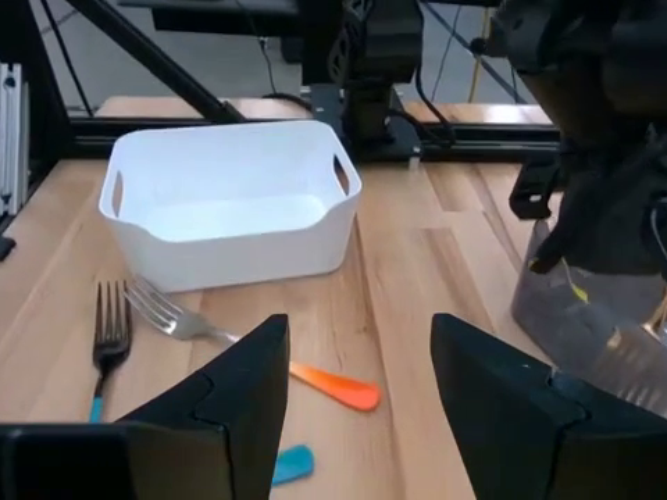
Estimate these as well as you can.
Operator: How much should the claw move across and up or down to aim at the blue handle at (96, 410)? Tell me briefly.
Robot: It needs 15.4cm to the left and 13.6cm down.
Operator: How far off is the orange-handled fork at (335, 385) from the fingertips in each gripper direction? Tell me briefly.
Robot: The fingertips need to go 0.3cm to the left, 13.6cm down and 15.8cm forward.
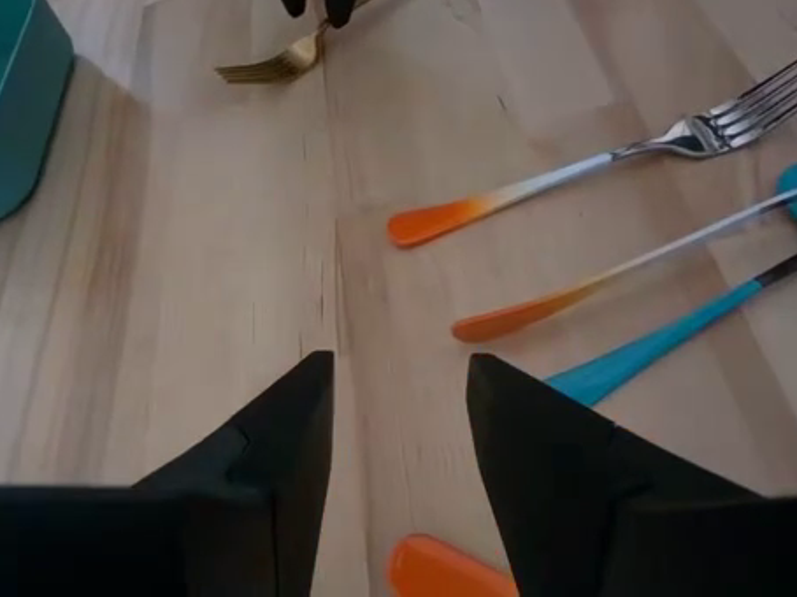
Operator: How much should the claw move across and up or down to aim at the orange handle at (452, 568)? Tell me briefly.
Robot: It needs 1.9cm to the right and 8.9cm down.
